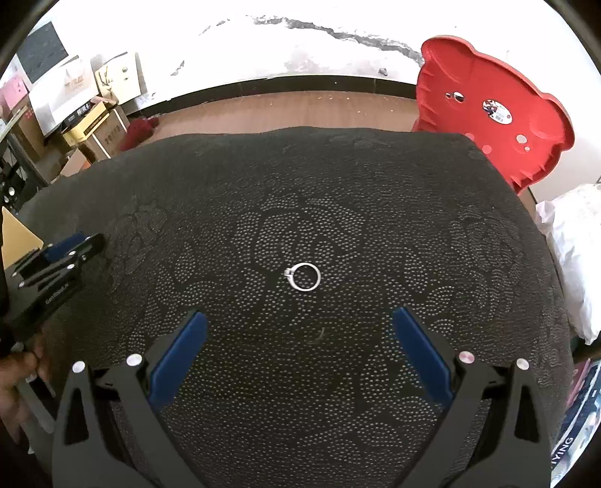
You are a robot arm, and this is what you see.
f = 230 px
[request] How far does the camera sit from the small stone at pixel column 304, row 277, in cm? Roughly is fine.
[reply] It's roughly 15 cm from the lens.
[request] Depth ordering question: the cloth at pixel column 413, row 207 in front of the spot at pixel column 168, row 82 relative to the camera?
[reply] Yes
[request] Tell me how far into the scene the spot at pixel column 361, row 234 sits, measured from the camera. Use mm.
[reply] Approximately 158 mm.
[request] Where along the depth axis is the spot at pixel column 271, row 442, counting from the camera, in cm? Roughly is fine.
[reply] It's about 10 cm away.
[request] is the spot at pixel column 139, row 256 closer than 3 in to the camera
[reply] No
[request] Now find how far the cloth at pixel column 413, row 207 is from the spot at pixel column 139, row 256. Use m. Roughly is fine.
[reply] I'd say 0.23 m.
